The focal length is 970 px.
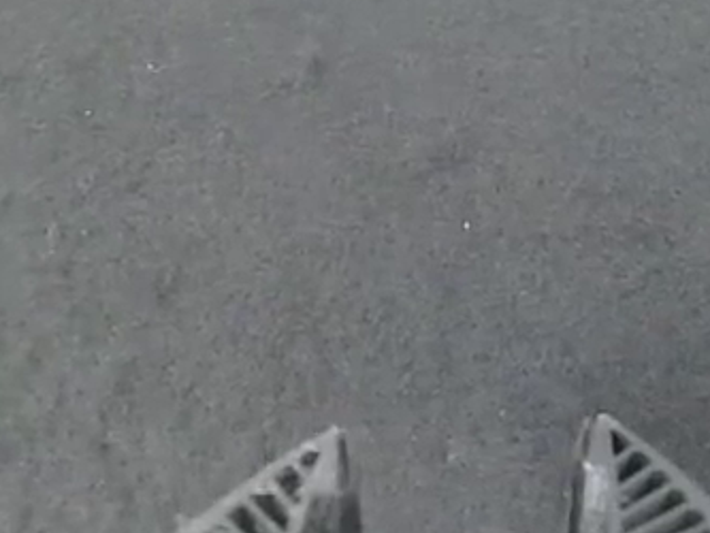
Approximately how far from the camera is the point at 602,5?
237mm

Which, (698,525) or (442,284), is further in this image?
(442,284)

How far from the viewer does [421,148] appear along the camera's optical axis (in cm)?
23.1

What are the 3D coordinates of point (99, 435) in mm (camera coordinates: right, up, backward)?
(-56, -37, -215)

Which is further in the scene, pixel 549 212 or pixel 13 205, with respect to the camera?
pixel 13 205

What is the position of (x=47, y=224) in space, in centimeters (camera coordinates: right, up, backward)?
(-7.4, 1.0, -24.6)

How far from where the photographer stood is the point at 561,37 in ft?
0.773

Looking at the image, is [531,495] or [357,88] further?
[357,88]

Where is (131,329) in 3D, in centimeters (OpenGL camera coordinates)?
(-5.1, -1.5, -22.6)

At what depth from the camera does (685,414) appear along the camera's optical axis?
7.32 inches

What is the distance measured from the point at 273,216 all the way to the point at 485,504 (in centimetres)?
8.6

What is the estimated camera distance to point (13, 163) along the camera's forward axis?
258 mm

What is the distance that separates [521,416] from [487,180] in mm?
58

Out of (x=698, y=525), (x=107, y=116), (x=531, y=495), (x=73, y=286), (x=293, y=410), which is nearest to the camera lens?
(x=698, y=525)

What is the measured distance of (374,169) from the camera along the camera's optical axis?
23.1cm

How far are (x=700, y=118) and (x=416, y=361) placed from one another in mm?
85

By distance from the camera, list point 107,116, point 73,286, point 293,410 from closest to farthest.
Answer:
point 293,410 → point 73,286 → point 107,116

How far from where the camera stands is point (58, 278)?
0.238 meters

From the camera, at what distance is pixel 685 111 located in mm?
218

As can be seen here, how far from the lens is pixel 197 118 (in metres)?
0.251

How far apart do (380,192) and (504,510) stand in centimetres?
8.1

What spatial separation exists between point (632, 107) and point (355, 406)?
0.094 m
